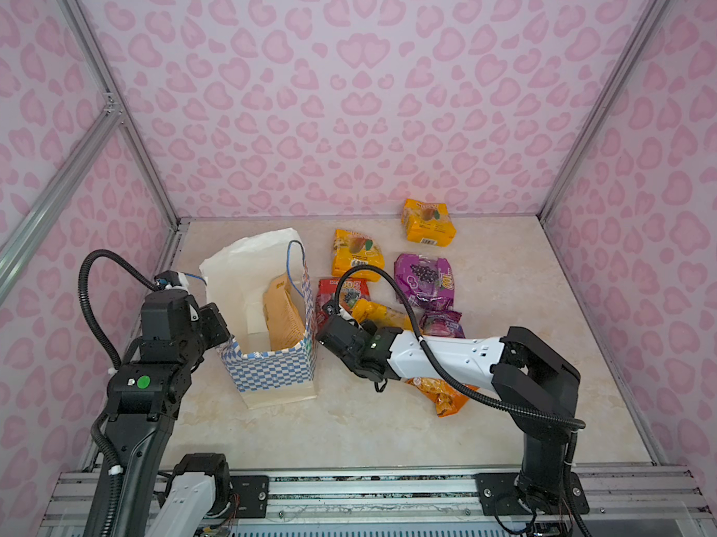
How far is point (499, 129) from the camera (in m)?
1.037
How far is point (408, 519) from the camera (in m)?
0.727
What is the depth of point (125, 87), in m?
0.929
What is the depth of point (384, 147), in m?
1.081
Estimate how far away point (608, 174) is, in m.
0.995
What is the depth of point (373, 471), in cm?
79.9
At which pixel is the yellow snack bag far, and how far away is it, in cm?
(423, 222), 110.9 cm
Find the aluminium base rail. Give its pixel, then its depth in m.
(455, 504), 0.745 m
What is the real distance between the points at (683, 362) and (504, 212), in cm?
61.1
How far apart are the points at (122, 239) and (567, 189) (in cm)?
125.5
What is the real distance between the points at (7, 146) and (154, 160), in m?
0.435
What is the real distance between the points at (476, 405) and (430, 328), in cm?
19.5
